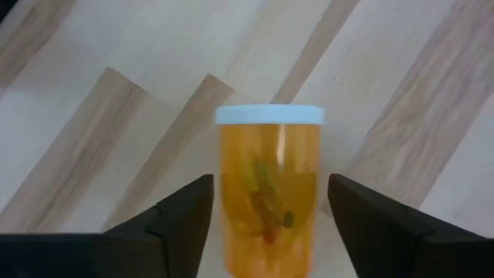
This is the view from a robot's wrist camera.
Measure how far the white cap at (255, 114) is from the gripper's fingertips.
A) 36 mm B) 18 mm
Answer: A
